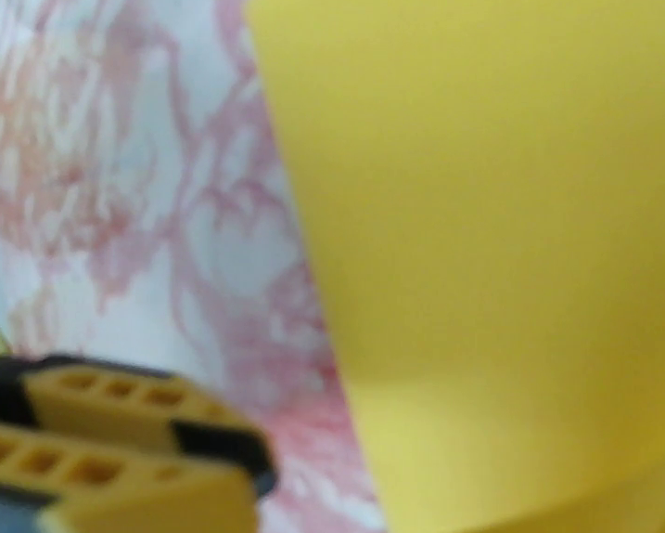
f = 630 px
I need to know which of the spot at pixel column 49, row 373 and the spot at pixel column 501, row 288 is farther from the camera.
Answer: the spot at pixel column 49, row 373
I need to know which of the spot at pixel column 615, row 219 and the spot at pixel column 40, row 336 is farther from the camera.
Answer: the spot at pixel column 40, row 336
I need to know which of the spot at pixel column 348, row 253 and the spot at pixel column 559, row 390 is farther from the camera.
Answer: the spot at pixel column 348, row 253
